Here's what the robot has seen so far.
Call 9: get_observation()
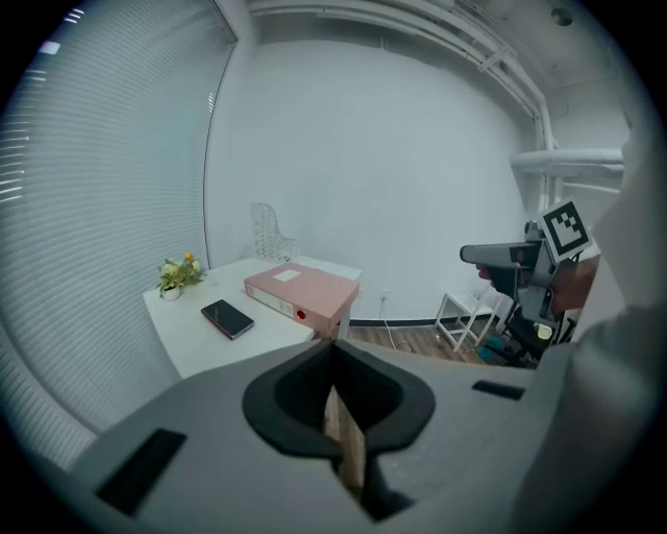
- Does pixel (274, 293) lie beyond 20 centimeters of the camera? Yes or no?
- yes
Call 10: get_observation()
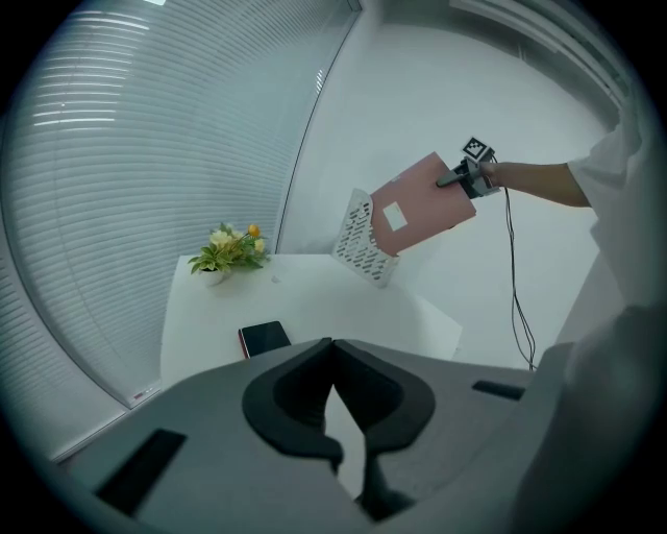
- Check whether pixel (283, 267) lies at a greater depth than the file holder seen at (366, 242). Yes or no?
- no
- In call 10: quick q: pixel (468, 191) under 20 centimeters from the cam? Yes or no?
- no
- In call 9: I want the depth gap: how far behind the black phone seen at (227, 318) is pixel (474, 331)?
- 109.8 centimeters
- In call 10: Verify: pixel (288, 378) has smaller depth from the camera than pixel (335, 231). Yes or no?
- yes
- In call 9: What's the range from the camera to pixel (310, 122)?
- 91.3 centimeters
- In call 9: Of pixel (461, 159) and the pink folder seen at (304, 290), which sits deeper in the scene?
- pixel (461, 159)
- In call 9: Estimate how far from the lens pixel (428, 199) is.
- 111.0 centimeters
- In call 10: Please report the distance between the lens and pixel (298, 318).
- 32.5 centimeters
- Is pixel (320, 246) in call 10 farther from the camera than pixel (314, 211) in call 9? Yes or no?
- no
